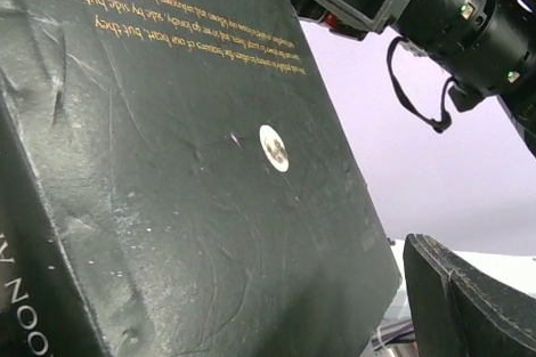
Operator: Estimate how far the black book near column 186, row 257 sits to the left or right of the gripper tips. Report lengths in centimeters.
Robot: left by 1.6
